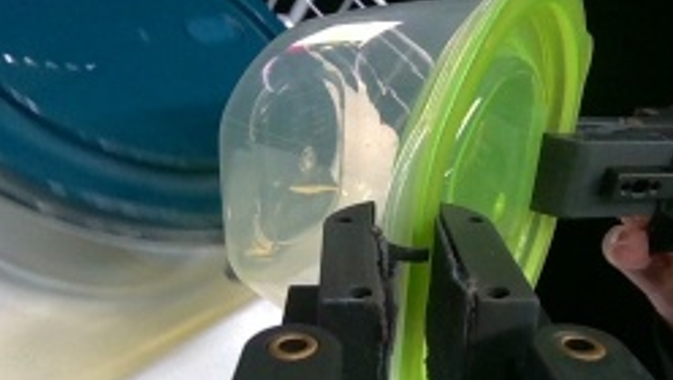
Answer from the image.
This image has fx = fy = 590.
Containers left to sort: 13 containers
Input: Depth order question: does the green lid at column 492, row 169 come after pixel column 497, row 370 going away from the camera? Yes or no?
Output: Yes
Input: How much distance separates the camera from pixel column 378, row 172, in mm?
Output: 135 millimeters
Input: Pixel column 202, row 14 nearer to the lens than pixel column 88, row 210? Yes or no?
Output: No
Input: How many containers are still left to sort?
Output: 13 containers
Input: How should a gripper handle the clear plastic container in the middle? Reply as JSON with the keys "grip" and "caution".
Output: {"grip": "hold it firmly but gently by the rim", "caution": "avoid squeezing hard, as the thin plastic can bend"}
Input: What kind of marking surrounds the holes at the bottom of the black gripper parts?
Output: Brass-coloured rings
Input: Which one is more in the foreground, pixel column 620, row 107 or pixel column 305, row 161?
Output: Pixel column 305, row 161
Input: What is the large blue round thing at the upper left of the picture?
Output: A container lid
